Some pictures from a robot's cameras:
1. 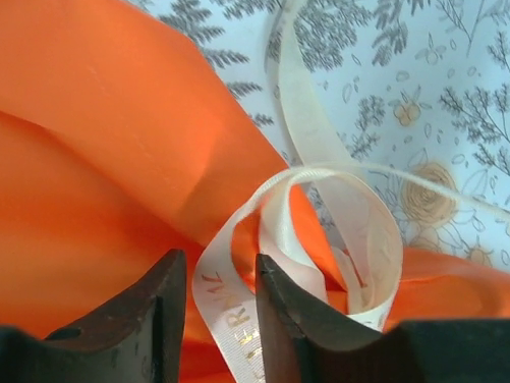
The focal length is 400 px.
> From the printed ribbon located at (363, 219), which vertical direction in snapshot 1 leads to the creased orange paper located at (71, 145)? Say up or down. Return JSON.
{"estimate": "up"}
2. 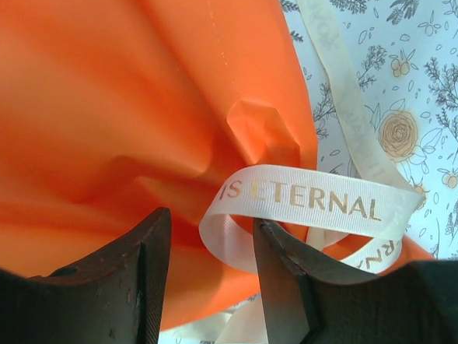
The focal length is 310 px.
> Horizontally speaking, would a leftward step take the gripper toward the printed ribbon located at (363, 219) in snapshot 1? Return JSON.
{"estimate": false}
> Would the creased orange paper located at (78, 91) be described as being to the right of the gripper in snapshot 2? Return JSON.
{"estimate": false}
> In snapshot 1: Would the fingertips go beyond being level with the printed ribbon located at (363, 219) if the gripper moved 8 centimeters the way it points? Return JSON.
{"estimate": true}
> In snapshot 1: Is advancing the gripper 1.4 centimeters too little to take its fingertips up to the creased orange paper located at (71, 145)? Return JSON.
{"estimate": true}
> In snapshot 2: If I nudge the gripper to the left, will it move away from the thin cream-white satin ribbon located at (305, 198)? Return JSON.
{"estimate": true}
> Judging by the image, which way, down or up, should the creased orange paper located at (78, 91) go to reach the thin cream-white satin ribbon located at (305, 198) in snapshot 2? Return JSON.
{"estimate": "down"}
